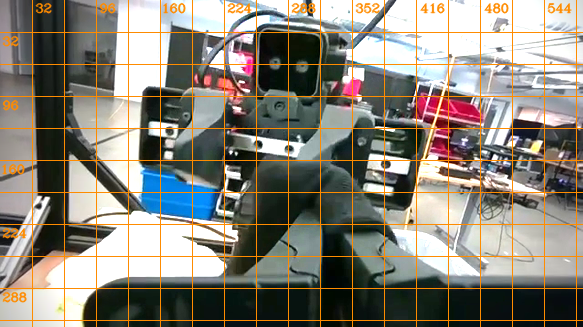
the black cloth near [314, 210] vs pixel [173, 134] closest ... black cloth near [314, 210]
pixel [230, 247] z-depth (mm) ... 627
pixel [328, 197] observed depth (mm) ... 99
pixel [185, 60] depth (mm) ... 3941
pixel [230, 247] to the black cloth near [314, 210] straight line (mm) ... 573
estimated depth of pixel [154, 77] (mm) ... 4973
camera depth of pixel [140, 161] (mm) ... 202
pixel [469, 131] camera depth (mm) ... 4632
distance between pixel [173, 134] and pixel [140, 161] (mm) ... 30
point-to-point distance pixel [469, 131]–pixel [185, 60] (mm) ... 4377
